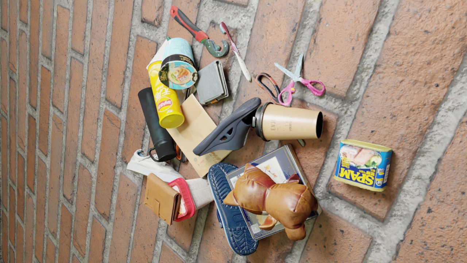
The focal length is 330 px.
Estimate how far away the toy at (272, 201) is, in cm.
74.3
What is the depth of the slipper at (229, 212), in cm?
90.9
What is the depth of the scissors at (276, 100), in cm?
82.5
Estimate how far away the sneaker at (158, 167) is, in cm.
112.6
